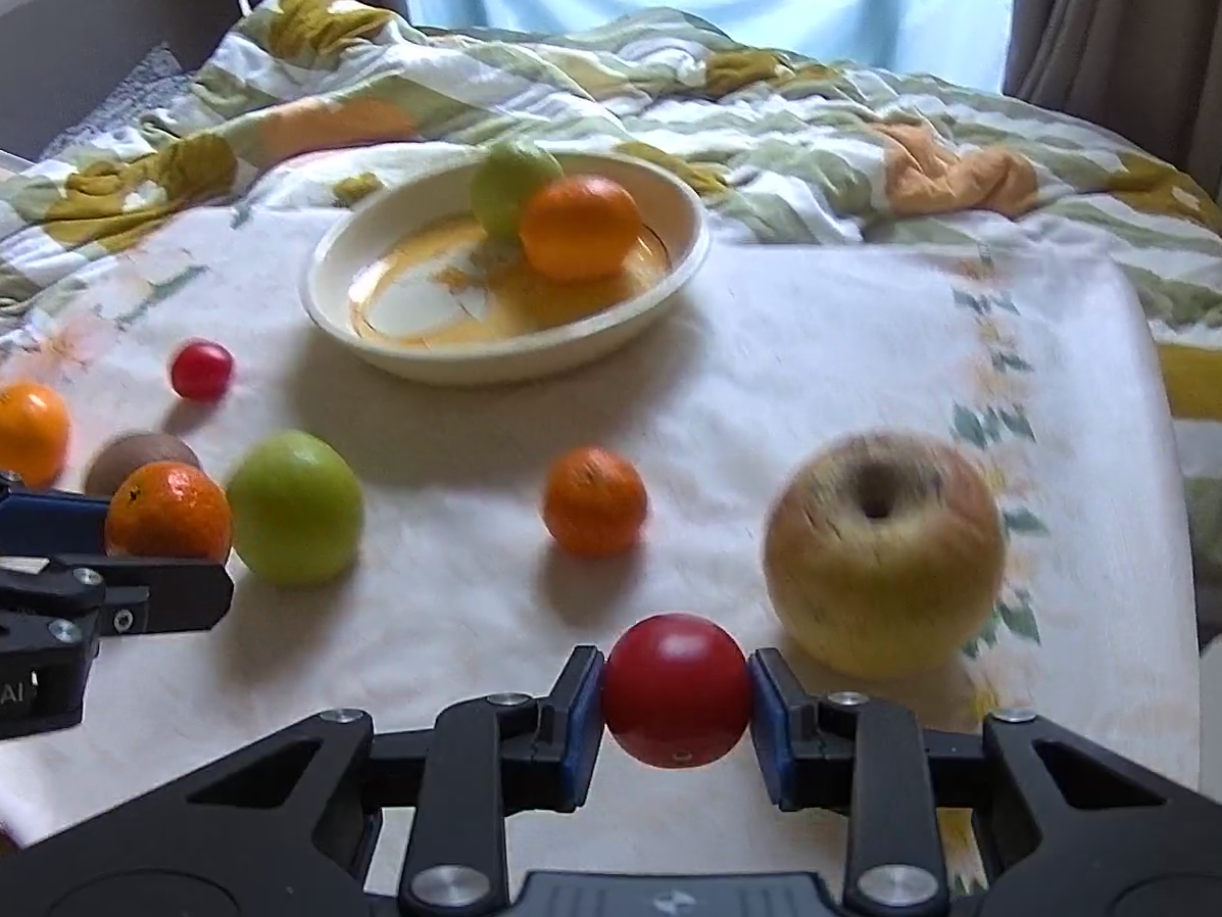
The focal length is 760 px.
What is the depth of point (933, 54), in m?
1.258
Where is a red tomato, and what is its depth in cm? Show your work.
Pixel: (677, 690)
Endpoints: (677, 613), (677, 768)
Size in pixels = 768 - 613 = 155 px
Actual size ≈ 2.7 cm
Depth = focal length · actual size / size in pixels = 760 · 2.7 / 155 = 13.2 cm
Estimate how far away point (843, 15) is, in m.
1.247
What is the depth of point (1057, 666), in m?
0.218
